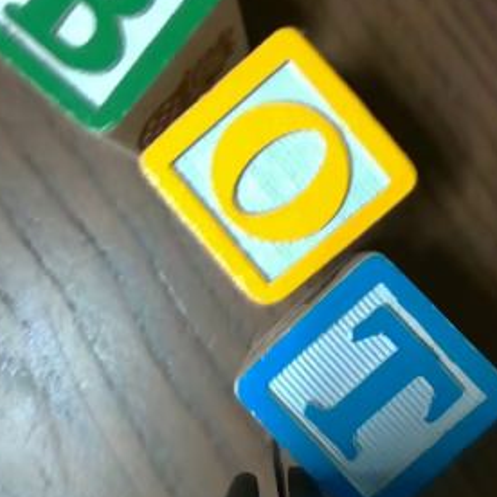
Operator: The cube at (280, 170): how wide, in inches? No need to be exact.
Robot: 1 inch.
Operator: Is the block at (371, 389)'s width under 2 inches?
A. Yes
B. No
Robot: A.
